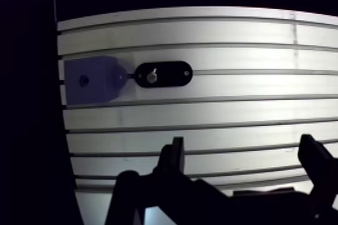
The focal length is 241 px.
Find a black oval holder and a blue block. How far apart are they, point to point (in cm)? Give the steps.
Black oval holder: pixel (171, 74), depth ~ 41.5 cm
Blue block: pixel (92, 80), depth ~ 35.2 cm
Offset in the image plane ~ 12.1 cm
Depth offset = 41.5 - 35.2 = 6.3 cm
Distance = sqrt(offset in the image plane**2 + depth offset**2) = sqrt(12.1**2 + 6.3**2) = 13.6 cm
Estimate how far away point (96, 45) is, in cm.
40.7
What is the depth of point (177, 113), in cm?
44.1
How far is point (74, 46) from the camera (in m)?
0.40
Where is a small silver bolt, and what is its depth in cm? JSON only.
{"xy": [151, 74], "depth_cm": 37.4}
